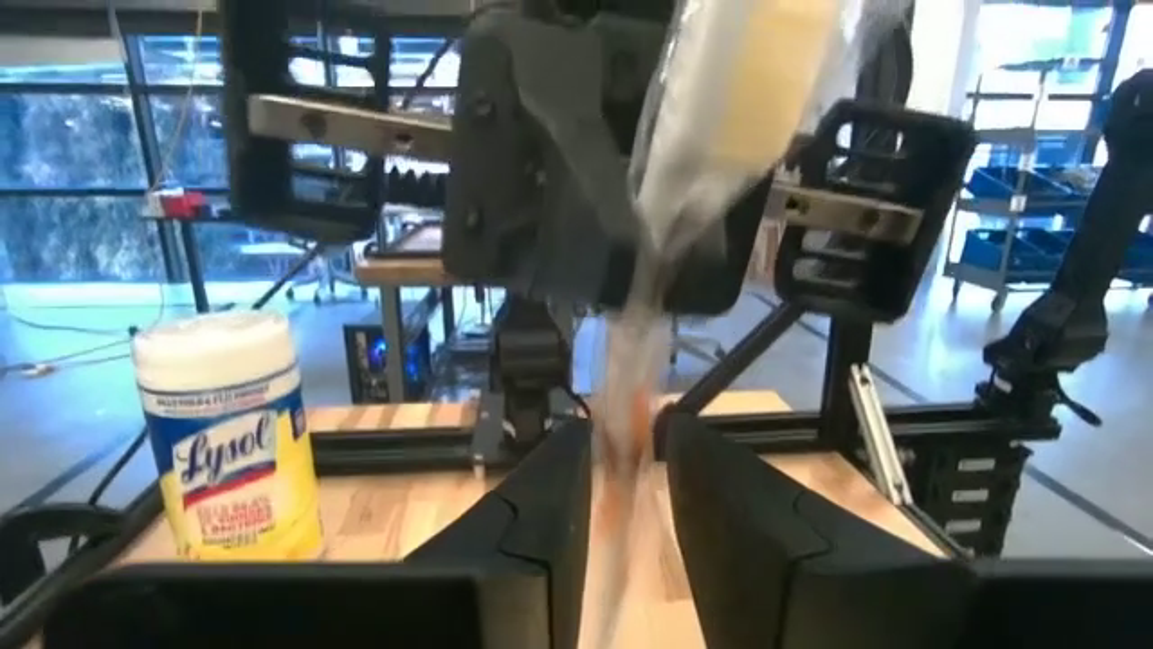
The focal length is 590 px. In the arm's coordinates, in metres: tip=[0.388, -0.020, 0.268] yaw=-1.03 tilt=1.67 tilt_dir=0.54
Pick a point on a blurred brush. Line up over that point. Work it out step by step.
Blurred brush: at (631, 433)
Going straight down, the gripper lands at: (634, 431)
Gap right in the image ~ -0.001 m
Gap up in the image ~ -0.006 m
Image right, in the arm's axes = (cos(yaw), sin(yaw)) = (cos(-1.03), sin(-1.03)) = (0.515, -0.857)
Image up, in the arm's axes = (-sin(yaw), cos(yaw)) = (0.857, 0.515)
Move = gap right * image right + gap up * image up = -0.001 * (0.515, -0.857) + (-0.006) * (0.857, 0.515) = (-0.006, -0.002) m
Goal = tip + move = (0.388, -0.020) + (-0.006, -0.002) = (0.382, -0.022) m
Length of the move = sqrt((-0.006)**2 + (-0.002)**2) = 0.006 m
Lined up before the move (within 0.02 m)? 0.006 < 0.02, so yes
